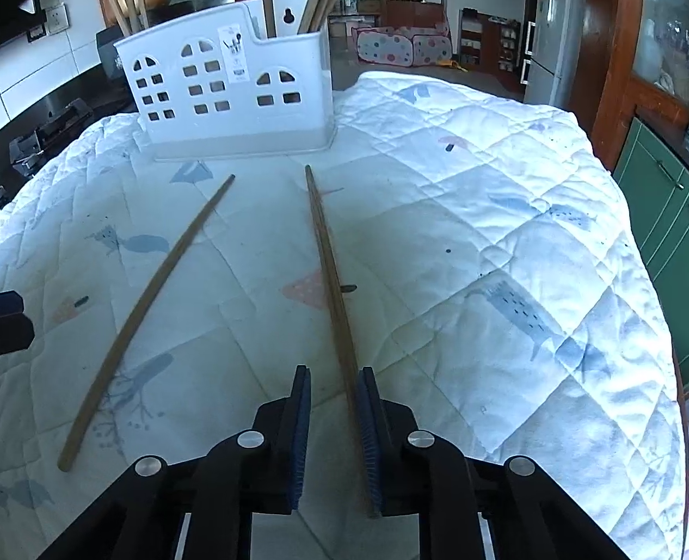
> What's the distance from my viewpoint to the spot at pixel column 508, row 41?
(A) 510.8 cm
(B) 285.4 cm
B
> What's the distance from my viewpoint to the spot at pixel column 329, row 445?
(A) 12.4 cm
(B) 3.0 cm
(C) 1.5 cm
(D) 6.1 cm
A
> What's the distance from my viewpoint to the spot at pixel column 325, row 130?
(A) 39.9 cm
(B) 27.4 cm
B
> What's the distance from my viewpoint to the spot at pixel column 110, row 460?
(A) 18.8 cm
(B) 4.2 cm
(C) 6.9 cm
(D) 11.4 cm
D
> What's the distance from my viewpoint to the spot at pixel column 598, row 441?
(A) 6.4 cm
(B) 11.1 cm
B
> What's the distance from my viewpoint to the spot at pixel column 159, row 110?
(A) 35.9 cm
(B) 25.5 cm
B
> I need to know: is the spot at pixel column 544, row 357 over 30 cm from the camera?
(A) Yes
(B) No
B
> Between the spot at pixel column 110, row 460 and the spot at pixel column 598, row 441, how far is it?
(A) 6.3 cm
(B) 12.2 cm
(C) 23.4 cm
C
